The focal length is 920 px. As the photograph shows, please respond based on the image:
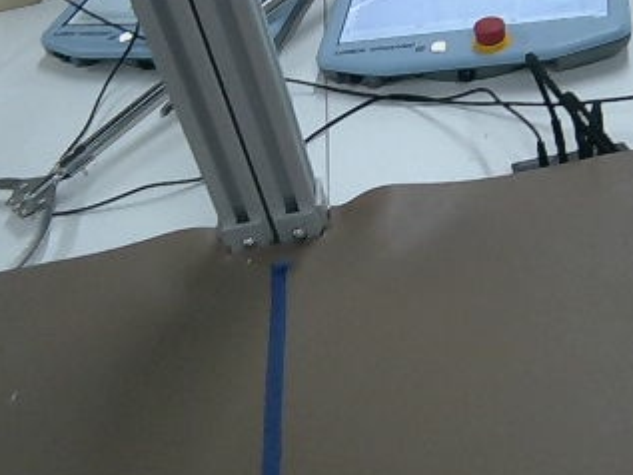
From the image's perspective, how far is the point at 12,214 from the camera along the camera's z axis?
2.896ft

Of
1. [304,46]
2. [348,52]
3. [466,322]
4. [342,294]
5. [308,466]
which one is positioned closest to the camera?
[308,466]

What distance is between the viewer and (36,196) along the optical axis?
857mm

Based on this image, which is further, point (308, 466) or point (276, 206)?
point (276, 206)

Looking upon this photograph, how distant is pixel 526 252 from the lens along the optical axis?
1.811ft

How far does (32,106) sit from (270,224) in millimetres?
525

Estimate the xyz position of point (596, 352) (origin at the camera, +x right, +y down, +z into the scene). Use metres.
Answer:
(0.149, 0.061, 0.492)

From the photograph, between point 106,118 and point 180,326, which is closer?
point 180,326

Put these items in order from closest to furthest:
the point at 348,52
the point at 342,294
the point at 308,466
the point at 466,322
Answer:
the point at 308,466 → the point at 466,322 → the point at 342,294 → the point at 348,52

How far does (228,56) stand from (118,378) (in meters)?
0.203

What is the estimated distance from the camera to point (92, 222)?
84.7 cm

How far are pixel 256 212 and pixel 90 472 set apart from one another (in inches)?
6.92

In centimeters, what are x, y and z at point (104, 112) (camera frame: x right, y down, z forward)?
(-22.1, -13.1, 97.1)

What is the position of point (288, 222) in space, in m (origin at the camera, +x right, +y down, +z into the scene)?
(-0.018, -0.010, 0.588)

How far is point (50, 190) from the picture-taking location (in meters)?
0.859

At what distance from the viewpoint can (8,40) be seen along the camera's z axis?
44.81 inches

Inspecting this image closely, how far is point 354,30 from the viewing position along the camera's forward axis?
911 mm

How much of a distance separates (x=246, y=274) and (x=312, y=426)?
12.7 cm

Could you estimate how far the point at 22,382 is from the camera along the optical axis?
0.581m

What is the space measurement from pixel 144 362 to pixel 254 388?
76 mm

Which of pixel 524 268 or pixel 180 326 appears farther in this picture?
pixel 180 326

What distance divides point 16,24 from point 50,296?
0.646m

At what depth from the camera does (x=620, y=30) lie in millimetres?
799
